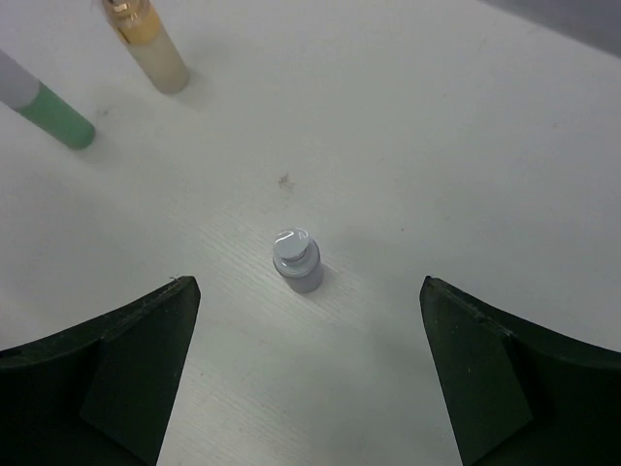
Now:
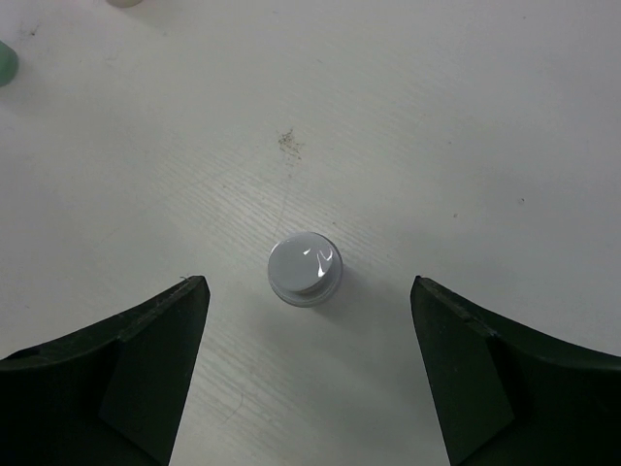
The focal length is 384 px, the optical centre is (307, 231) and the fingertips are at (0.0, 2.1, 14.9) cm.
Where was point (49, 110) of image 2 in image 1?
[115, 164]
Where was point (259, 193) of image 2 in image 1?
[265, 218]
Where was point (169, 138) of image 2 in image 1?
[200, 181]
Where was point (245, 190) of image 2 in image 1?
[255, 216]
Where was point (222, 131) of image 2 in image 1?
[238, 176]
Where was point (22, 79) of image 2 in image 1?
[97, 143]
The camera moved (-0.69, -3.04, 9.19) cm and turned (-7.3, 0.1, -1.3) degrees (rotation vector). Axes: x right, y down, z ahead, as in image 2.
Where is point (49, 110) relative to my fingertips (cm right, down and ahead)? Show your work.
In image 1: (115, 164)
Lens distortion: small
Without the rotation = (115, 164) rotated by (7.3, -0.1, 1.3) degrees = (110, 108)
Disparity in x = 110 - 49 = 61 px
Pixels from centre = 110 - 307 = -197 px
Depth = (focal length * move right - pixels from centre * move ahead) / disparity = (384 * (-0.69) - (-197) * 9.19) / 61 = (-264.96 - (-1810.43)) / 61 = 1545.47 / 61 = 25.3 cm
Right of the camera ~ -17.3 cm
Down from the camera ~ -8.1 cm
From the fingertips = (right, down, depth) - fingertips = (-17.3, -8.1, 25.3) - (0.0, 2.1, 14.9) = (-17.3, -10.2, 10.4) cm
Between the fingers? no
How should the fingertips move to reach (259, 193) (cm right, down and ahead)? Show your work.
In image 1: (265, 218)
Lens distortion: small
Without the rotation = (265, 218) rotated by (7.3, -0.1, 1.3) degrees = (265, 168)
Disparity in y = 168 - 193 = -25 px
Pixels from centre = 168 - 231 = -63 px
Depth = (focal length * move down - pixels from centre * move ahead) / disparity = (384 * (-3.04) - (-63) * 9.19) / (-25) = (-1167.36 - (-578.97)) / (-25) = -588.39 / (-25) = 23.5 cm
Right of the camera = (x - centre x) * depth / focal length = (259 - 307) * 23.5 / 384 = -2.9 cm
Down from the camera = (y - centre y) * depth / focal length = (193 - 231) * 23.5 / 384 = -2.3 cm
From the fingertips = (right, down, depth) - fingertips = (-2.9, -2.3, 23.5) - (0.0, 2.1, 14.9) = (-2.9, -4.4, 8.6) cm
Between the fingers? no
